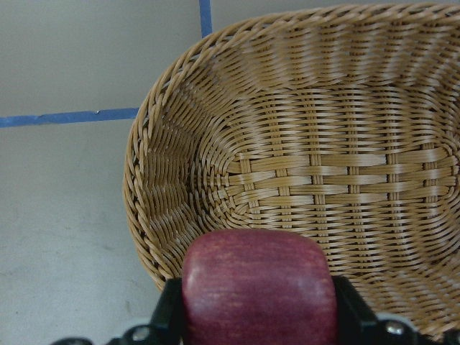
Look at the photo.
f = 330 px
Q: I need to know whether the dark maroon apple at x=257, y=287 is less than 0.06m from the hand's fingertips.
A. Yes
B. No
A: A.
